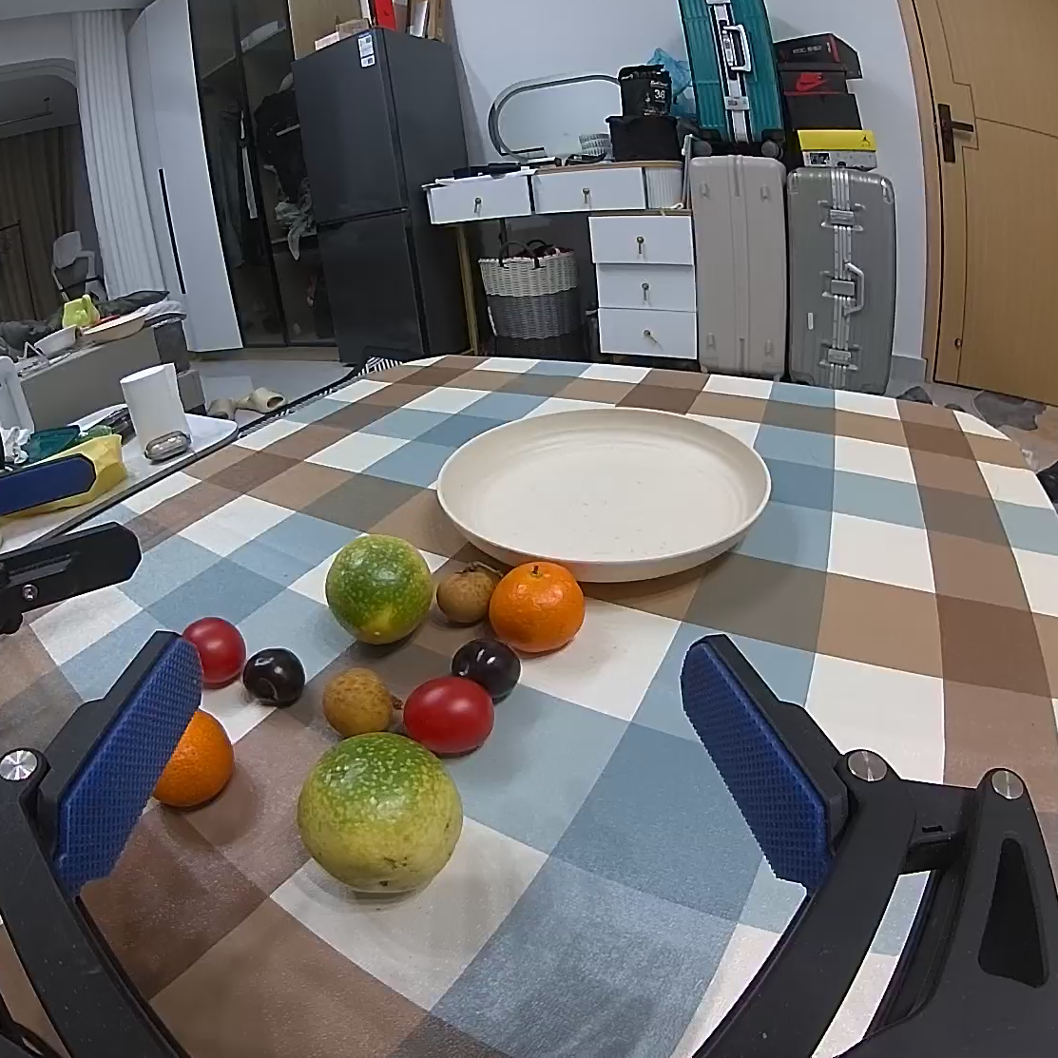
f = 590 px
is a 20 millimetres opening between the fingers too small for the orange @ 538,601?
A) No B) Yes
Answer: B
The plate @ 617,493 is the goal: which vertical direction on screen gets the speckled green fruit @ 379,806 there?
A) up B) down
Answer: A
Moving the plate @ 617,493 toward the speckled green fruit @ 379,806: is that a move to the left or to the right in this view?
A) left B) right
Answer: A
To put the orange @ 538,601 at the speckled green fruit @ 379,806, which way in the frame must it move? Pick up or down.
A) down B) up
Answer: A
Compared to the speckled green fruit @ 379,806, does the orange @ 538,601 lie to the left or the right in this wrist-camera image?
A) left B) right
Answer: B
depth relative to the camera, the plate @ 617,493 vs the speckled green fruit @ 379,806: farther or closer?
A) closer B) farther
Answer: B
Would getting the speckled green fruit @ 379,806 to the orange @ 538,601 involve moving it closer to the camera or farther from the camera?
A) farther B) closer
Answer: A
